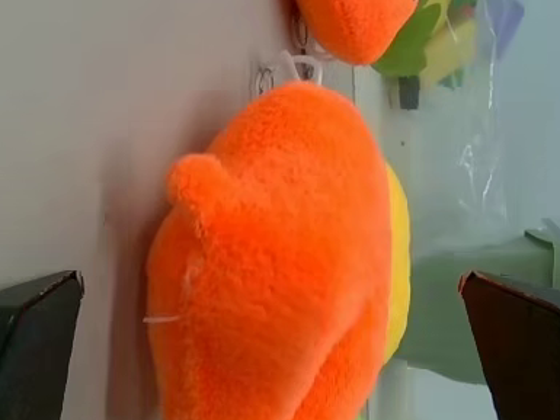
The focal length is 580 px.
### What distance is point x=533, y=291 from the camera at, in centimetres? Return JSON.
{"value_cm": 9}

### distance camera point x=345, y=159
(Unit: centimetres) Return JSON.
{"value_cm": 12}

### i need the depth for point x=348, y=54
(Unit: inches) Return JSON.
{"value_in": 9}

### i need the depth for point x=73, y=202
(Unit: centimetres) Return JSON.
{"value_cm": 10}

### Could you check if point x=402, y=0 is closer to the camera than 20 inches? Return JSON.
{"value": true}

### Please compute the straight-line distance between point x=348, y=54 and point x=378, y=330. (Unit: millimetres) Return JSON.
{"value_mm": 125}

